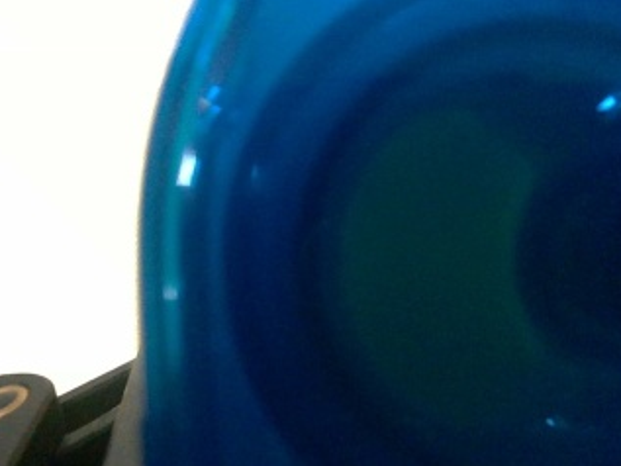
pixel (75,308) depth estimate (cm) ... 21
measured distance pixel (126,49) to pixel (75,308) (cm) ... 14
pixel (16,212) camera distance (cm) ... 22
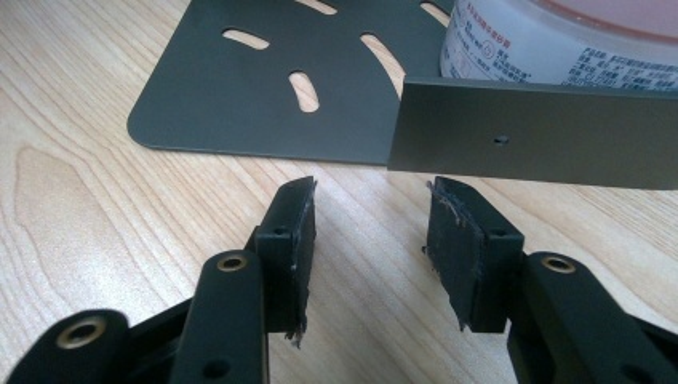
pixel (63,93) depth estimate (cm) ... 15
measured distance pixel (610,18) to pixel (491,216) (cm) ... 6
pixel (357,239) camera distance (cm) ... 11
